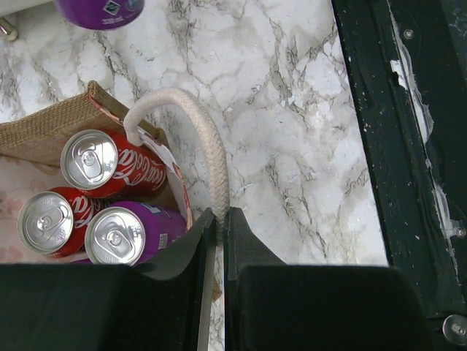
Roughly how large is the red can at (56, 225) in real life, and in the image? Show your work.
Real span ≈ 6.0 cm
Edges: (46, 254), (71, 188)
Span in the image = √((71 − 46)² + (254 − 188)²) = 71 px
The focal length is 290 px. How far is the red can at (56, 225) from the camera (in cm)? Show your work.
Depth = focal length × real span / span in the image = 290 × 6.0 / 71 = 24.5 cm
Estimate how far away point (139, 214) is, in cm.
24.5
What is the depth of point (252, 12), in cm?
37.8
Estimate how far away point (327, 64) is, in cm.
35.6
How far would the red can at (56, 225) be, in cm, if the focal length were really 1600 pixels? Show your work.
Depth = focal length × real span / span in the image = 1600 × 6.0 / 71 = 135.2 cm
